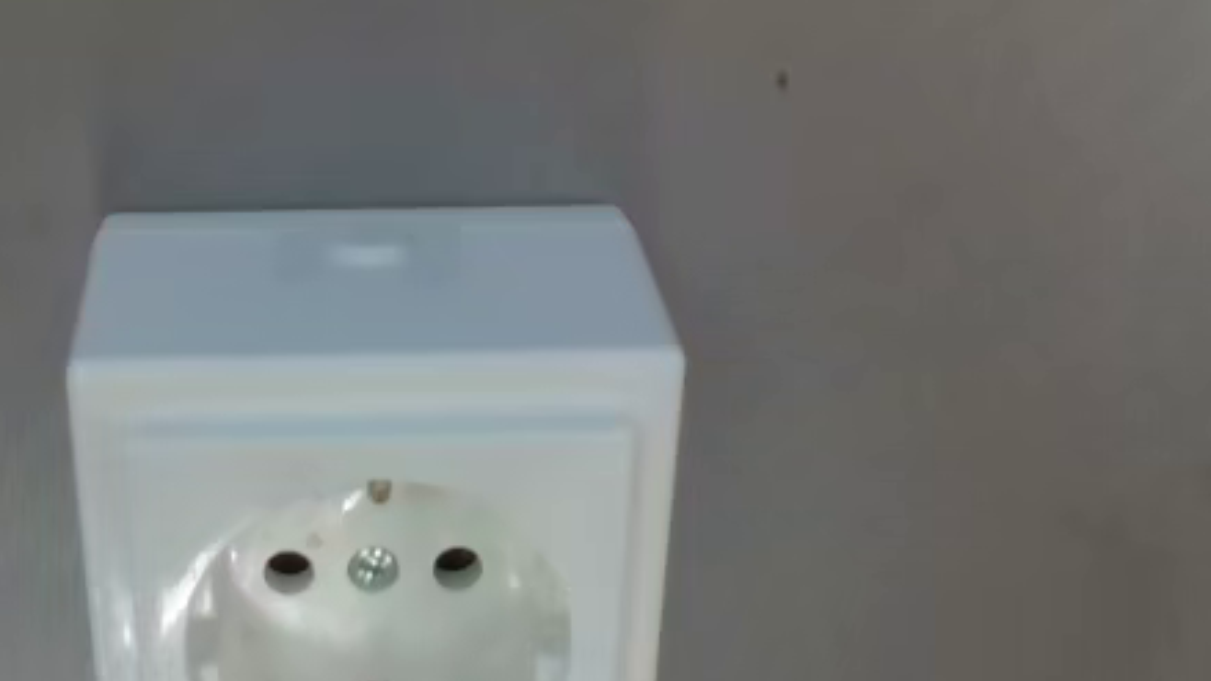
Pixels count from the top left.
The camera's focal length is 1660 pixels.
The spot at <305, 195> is 0 cm above the table.
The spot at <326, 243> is 2 cm above the table.
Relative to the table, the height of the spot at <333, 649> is 4 cm.
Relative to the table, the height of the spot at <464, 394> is 5 cm.
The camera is 19 cm above the table.
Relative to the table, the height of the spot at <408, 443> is 5 cm.
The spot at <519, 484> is 5 cm above the table.
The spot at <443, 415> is 5 cm above the table.
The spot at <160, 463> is 5 cm above the table.
